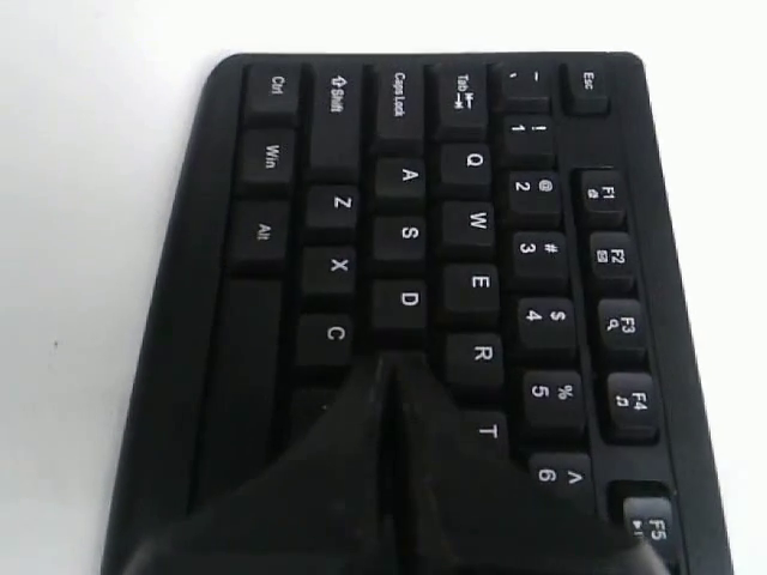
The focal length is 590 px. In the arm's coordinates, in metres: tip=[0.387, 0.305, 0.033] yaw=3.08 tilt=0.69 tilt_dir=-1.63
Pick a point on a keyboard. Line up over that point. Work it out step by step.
Keyboard: at (453, 209)
Going straight down, the gripper lands at: (387, 435)
Offset right in the picture ≈ 0.018 m
Offset up in the picture ≈ 0.060 m
Picture right, in the arm's axes = (cos(yaw), sin(yaw)) = (cos(3.08), sin(3.08)) = (-0.998, 0.062)
Picture up, in the arm's axes = (-sin(yaw), cos(yaw)) = (-0.062, -0.998)
Move = offset right * picture right + offset up * picture up = 0.018 * (-0.998, 0.062) + 0.060 * (-0.062, -0.998) = (-0.022, -0.059) m
Target = tip + move = (0.387, 0.305) + (-0.022, -0.059) = (0.365, 0.246) m
Distance to move = sqrt((-0.022)^2 + (-0.059)^2) = 0.063 m
Lined up already (within 0.02 m)? 0.063 >= 0.02, so no
